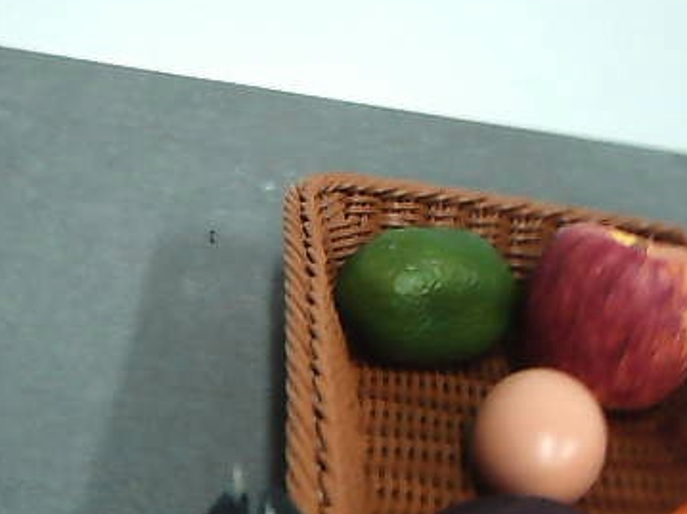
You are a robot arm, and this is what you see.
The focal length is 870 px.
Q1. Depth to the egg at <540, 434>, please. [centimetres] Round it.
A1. 29

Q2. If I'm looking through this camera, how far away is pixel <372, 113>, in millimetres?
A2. 726

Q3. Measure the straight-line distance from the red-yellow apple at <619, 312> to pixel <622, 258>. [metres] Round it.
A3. 0.02

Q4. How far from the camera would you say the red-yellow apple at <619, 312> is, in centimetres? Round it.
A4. 34

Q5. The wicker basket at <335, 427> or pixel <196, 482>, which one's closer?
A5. wicker basket at <335, 427>

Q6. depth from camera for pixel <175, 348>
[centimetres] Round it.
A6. 37

